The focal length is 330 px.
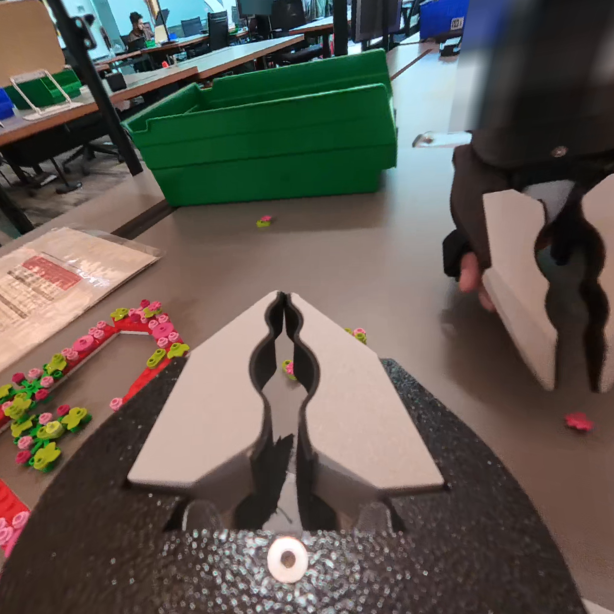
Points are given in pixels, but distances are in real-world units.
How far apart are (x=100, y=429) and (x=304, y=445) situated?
1.80 inches

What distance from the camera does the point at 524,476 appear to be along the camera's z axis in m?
0.153

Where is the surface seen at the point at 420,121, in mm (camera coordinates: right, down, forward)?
(195, -325, 631)

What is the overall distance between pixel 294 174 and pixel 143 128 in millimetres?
192

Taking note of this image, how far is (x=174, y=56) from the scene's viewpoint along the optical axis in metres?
4.821

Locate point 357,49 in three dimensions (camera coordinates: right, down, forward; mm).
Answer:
(330, -1790, 2501)

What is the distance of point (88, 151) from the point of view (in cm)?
376.8

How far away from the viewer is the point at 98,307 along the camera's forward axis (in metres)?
0.292

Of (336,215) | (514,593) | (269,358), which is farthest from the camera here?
(336,215)

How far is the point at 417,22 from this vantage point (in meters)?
3.105

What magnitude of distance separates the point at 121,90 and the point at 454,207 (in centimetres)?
193.1

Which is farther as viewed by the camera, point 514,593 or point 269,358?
point 269,358

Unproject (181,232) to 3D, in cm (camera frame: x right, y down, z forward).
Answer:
(-14.8, -8.5, 38.4)

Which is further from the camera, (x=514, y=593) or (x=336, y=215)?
(x=336, y=215)

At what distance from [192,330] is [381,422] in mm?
206

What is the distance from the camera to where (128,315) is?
25.6 centimetres

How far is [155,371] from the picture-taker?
21.1 cm

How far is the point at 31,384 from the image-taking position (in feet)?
0.703

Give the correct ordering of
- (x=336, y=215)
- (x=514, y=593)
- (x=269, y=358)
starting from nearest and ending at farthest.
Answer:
(x=514, y=593)
(x=269, y=358)
(x=336, y=215)

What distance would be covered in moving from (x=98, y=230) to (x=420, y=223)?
0.386 metres

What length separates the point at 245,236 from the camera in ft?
1.169

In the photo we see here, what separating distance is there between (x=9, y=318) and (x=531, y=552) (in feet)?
1.303
